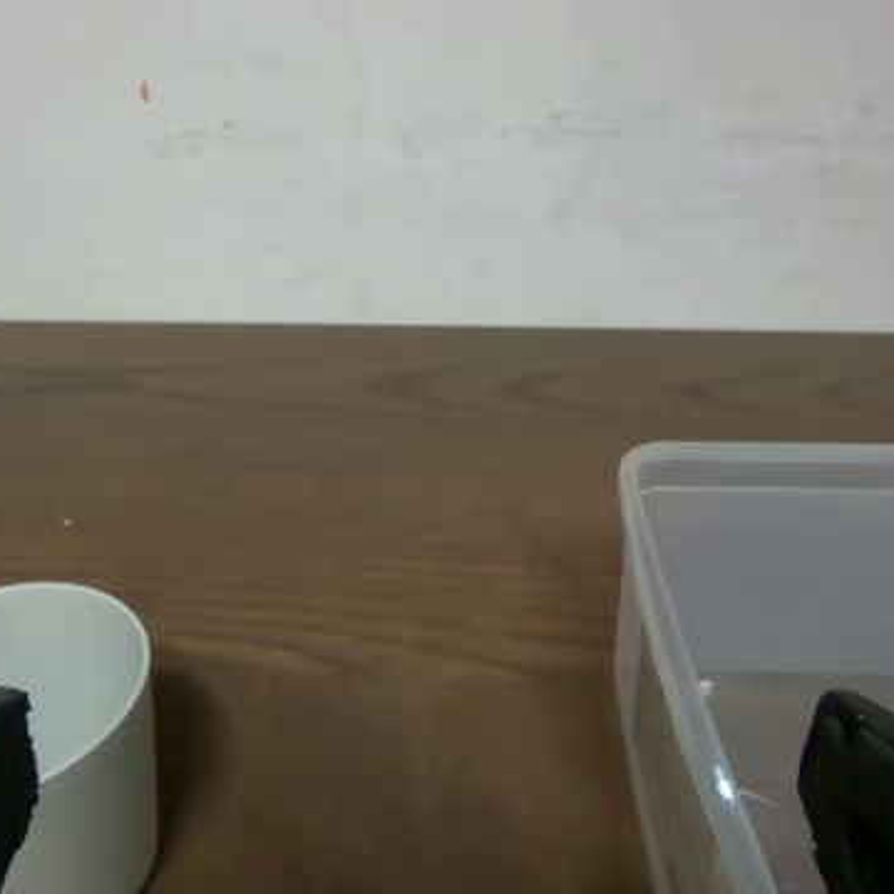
Query: Which way should the pale white cup located at (40,636) slide to get closer to the centre of the photo, right or left? Answer in JSON.
Result: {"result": "right"}
Query: Suppose the photo fades out column by column, beginning on the right. Is the pale white cup located at (40,636) gone before the middle of the picture? Answer in JSON.
Result: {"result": "no"}
